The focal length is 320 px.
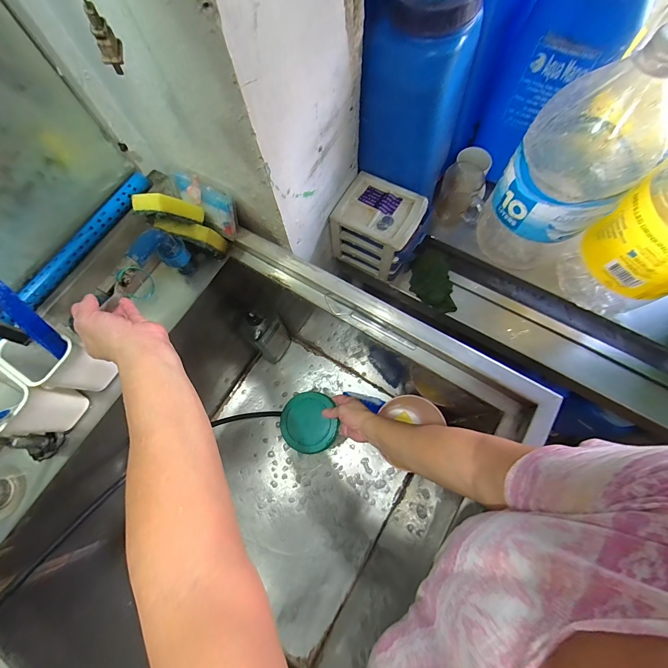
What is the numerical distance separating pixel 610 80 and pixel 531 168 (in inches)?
5.20

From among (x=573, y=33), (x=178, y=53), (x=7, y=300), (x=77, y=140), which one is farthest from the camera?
(x=573, y=33)

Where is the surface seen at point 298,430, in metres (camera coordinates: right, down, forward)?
(-0.072, 0.197, 0.660)

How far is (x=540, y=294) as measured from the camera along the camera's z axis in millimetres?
866

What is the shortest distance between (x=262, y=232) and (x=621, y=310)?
0.818 m

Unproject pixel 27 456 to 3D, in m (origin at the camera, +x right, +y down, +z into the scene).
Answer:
(-0.459, 0.183, 0.481)

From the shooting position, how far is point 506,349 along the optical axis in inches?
29.75

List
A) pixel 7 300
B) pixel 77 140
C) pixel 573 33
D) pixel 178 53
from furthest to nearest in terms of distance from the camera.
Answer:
pixel 573 33 → pixel 77 140 → pixel 7 300 → pixel 178 53

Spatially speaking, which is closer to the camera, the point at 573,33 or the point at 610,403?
the point at 573,33

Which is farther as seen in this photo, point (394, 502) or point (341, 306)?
point (394, 502)

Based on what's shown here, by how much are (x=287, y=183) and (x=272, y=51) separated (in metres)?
0.158

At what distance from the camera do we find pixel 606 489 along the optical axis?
9.19 inches

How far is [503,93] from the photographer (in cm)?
69.5

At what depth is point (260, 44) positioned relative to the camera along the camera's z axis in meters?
0.310

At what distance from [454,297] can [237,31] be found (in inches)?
25.54

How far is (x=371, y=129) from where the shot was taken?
2.121ft

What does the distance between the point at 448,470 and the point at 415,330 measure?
19.7 cm

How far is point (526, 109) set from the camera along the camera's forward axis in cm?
67.4

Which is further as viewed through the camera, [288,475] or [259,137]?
[288,475]

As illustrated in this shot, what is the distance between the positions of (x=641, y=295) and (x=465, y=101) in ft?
1.721

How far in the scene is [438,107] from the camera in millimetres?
548

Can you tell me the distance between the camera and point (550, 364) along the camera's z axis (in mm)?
728

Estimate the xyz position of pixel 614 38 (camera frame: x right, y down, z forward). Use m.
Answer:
(0.468, -0.493, 0.536)
